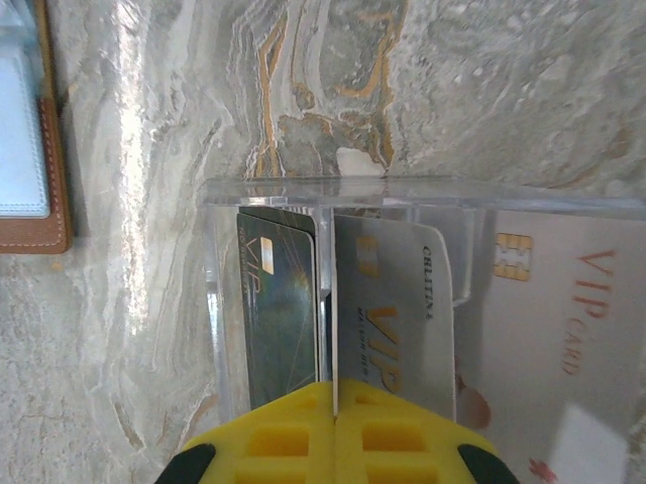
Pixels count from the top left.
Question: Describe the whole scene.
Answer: A yellow gripper reaches toward a clear plastic holder with several cards in it, some marked VIP. The holder sits on a grey marbled surface with tan and white veins. At the upper left, part of a brown stitched item with a light blue piece on it is visible.

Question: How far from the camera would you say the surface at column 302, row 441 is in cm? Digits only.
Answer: 6.2

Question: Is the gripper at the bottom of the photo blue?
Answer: No, it's yellow.

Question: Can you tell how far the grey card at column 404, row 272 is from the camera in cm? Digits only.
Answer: 9.9

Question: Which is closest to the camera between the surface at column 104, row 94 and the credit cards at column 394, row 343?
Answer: credit cards at column 394, row 343

